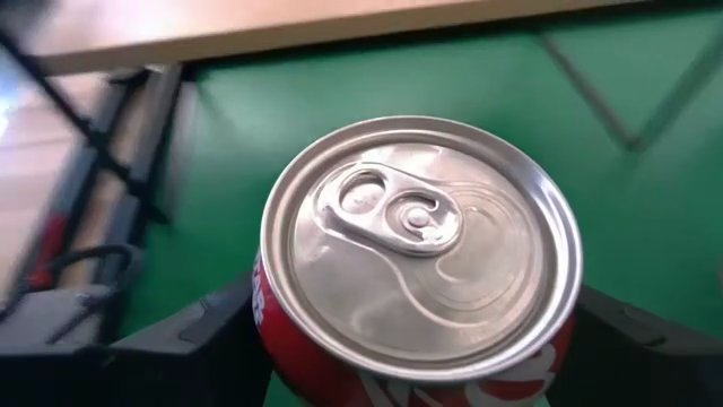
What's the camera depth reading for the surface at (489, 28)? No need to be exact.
That's 0.42 m.
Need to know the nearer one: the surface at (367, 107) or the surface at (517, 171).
The surface at (517, 171) is closest.
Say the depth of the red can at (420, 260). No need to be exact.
0.06 m or so.
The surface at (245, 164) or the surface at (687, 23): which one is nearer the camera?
Pretty sure it's the surface at (245, 164).
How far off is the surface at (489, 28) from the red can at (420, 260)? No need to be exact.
0.44 m or so.
